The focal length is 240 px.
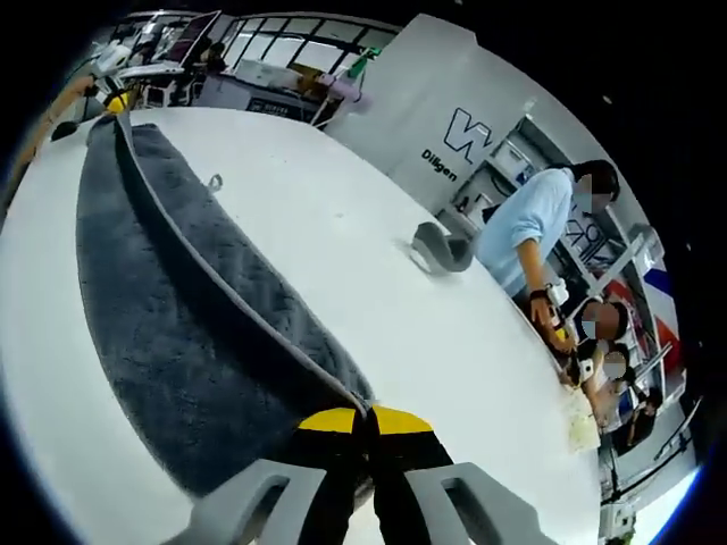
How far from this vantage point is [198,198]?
9.33 inches

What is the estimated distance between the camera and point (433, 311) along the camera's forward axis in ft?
1.315

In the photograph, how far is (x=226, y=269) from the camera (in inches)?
8.05

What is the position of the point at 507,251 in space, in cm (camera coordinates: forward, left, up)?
(85.0, -58.2, 16.8)

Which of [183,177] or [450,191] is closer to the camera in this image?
[183,177]

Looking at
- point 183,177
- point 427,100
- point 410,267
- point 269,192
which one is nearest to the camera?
point 183,177

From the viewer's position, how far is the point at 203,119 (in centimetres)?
41.6

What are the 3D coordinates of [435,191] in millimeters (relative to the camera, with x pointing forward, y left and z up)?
(2310, -748, 1076)

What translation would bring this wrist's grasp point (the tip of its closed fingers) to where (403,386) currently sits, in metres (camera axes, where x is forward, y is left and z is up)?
(0.128, -0.033, -0.052)

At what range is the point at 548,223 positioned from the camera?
0.727 meters

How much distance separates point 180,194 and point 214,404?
0.262 meters

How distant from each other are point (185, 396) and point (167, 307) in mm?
70

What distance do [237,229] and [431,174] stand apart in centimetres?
248.0

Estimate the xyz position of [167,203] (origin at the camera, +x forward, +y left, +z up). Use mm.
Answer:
(201, 239, 107)

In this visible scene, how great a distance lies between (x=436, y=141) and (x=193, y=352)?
8.780ft

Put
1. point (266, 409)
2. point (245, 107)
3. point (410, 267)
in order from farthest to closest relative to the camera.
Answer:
point (245, 107) > point (410, 267) > point (266, 409)

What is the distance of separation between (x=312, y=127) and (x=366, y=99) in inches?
63.99

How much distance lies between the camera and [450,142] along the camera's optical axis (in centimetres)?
202.8

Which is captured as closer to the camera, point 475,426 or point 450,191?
point 475,426

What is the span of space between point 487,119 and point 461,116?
280 mm

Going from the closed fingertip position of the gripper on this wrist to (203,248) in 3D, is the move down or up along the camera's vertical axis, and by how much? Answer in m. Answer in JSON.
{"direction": "up", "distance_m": 0.101}

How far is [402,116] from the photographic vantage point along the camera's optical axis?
6.537ft

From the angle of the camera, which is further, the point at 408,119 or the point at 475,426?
the point at 408,119

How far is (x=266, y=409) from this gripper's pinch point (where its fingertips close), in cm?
8.0

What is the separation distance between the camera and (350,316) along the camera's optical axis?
0.281 meters

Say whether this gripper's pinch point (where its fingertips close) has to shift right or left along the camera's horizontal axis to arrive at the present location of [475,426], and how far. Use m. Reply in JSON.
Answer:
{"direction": "right", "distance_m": 0.143}

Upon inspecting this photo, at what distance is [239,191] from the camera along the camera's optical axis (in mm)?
311
